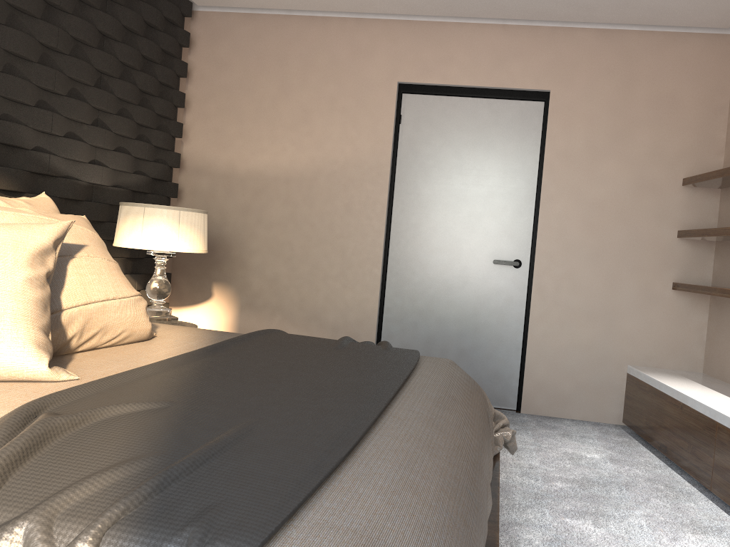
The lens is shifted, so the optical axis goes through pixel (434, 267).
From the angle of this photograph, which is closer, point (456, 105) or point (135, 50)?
point (135, 50)

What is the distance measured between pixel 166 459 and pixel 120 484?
0.30 ft

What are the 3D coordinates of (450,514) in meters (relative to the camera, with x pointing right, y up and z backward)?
(0.03, -0.45, -1.15)

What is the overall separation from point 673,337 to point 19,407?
142 inches

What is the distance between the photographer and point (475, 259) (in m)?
4.15

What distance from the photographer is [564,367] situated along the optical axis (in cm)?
403

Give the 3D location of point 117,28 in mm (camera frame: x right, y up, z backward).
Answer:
(-1715, 1296, -3406)

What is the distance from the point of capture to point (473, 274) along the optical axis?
4147 mm

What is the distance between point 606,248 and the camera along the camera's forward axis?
3991 millimetres

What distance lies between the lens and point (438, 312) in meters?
4.18

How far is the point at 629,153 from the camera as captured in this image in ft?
13.0

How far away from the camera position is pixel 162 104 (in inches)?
154

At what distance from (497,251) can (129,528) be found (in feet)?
11.2

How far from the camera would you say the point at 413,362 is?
6.98ft

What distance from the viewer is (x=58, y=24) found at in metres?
3.01

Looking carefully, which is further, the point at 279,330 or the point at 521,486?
the point at 521,486

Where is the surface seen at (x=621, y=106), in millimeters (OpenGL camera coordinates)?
(1191, 1018, -3968)

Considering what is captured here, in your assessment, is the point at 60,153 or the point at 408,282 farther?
the point at 408,282

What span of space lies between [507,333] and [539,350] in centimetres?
23

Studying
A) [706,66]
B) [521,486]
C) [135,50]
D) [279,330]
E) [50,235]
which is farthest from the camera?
[706,66]

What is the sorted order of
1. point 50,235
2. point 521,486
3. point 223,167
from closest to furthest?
1. point 50,235
2. point 521,486
3. point 223,167

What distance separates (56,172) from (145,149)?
76 centimetres

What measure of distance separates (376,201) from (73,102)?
1800mm
